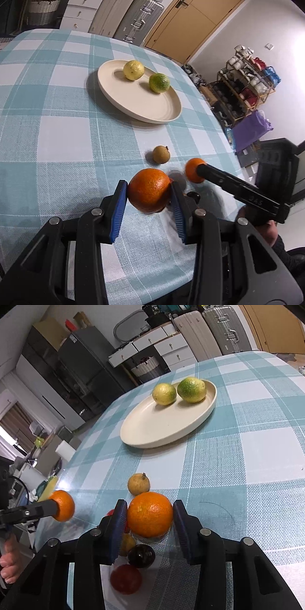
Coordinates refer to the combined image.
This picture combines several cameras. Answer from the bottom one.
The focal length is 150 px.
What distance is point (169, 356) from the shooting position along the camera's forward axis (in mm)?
1609

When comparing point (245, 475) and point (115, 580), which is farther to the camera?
point (245, 475)

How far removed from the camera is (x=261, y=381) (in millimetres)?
207

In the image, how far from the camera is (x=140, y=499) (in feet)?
0.41

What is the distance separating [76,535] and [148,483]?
0.531 ft

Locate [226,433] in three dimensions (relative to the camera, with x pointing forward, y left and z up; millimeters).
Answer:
(180, -99, 34)

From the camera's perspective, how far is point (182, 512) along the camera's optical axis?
10.0cm

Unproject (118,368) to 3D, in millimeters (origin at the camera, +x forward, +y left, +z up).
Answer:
(2149, 571, 1531)

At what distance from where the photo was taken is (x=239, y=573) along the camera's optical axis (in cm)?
5.0

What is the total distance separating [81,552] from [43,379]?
3.73 meters

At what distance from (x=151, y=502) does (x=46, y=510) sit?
0.13 meters

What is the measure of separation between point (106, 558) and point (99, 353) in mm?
2714

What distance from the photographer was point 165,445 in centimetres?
23.3

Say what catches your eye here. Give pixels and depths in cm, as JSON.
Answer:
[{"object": "wicker basket", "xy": [145, 367], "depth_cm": 178.5}, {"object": "yellow fruit", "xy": [127, 544], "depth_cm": 13.2}, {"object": "dark plum-like fruit", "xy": [141, 556], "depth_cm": 11.3}, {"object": "red fruit", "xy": [126, 578], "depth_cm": 9.9}]

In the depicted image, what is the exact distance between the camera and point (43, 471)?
3.275ft

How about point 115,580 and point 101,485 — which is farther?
point 101,485

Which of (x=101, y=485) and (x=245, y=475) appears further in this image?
(x=101, y=485)

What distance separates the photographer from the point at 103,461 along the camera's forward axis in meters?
0.31
